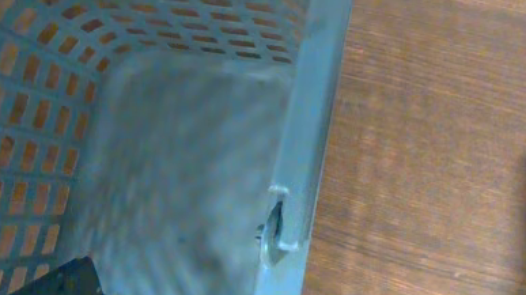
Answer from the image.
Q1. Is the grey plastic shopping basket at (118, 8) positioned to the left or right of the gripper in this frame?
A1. From what I can see, left.

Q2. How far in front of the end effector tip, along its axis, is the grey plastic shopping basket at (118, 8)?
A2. Roughly 295 millimeters ahead of the tips.

